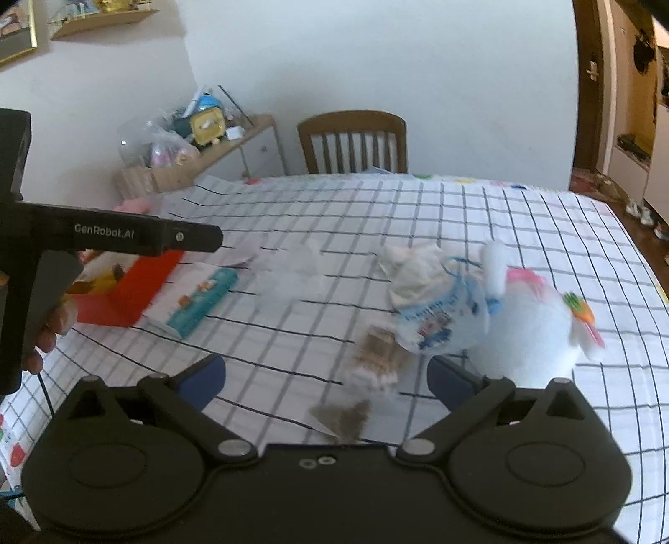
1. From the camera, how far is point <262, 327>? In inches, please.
Point <262, 327> sits 13.3 in from the camera.
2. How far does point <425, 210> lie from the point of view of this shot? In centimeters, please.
Point <425, 210> sits 46.6 cm from the camera.
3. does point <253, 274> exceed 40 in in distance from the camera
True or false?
False
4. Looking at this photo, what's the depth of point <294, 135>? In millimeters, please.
Measured from the camera, point <294, 135> is 1243 mm away.
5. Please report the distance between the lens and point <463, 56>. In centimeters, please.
The camera is separated from point <463, 56> by 82.9 cm.
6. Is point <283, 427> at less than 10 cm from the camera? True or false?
False
